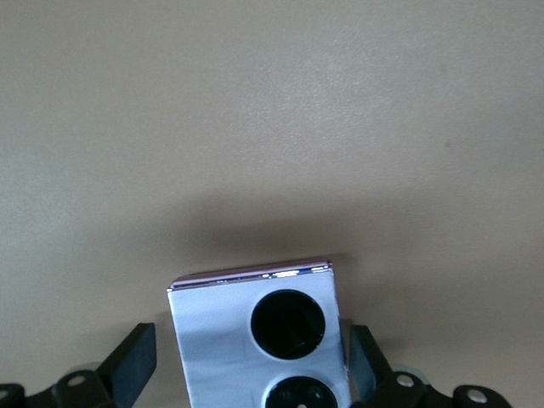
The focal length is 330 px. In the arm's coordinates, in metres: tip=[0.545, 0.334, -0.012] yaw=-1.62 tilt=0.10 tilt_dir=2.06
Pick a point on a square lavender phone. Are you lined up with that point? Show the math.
Square lavender phone: at (259, 335)
Spot straight below the gripper: (254, 332)
Offset right in the image ≈ 0.006 m
Offset up in the image ≈ 0.010 m
Image right, in the arm's axes = (cos(yaw), sin(yaw)) = (cos(-1.62), sin(-1.62)) = (-0.049, -0.999)
Image up, in the arm's axes = (-sin(yaw), cos(yaw)) = (0.999, -0.049)
Move = offset right × image right + offset up × image up = 0.006 × (-0.049, -0.999) + 0.010 × (0.999, -0.049) = (0.010, -0.006) m
New position = tip + move = (0.545, 0.334) + (0.010, -0.006) = (0.555, 0.328) m
Length of the move = √(0.010² + (-0.006)²) = 0.012 m
Lined up (within 0.02 m)? 0.012 < 0.02, so yes
